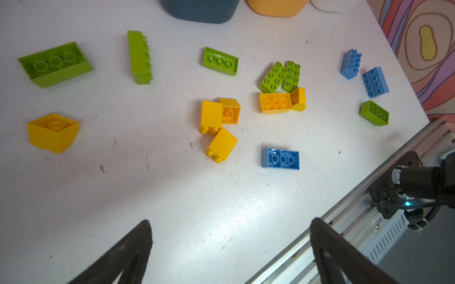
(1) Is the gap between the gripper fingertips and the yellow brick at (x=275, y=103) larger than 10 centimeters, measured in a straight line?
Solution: yes
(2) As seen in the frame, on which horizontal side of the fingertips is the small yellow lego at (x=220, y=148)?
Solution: left
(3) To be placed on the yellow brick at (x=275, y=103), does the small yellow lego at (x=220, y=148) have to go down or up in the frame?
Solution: up
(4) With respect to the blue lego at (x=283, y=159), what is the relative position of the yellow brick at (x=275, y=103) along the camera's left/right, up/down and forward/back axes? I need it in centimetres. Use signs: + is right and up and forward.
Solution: (-0.8, 9.8, 1.9)
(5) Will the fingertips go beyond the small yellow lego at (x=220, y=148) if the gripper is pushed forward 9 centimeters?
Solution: no
